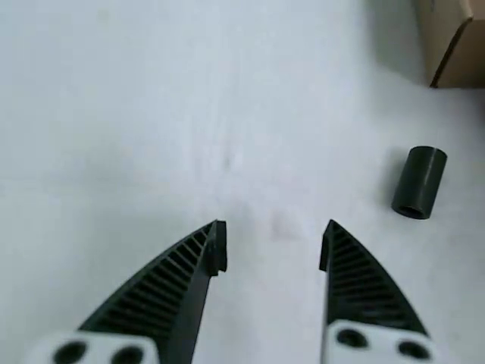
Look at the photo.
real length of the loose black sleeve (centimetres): 3.6
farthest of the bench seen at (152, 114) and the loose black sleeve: bench
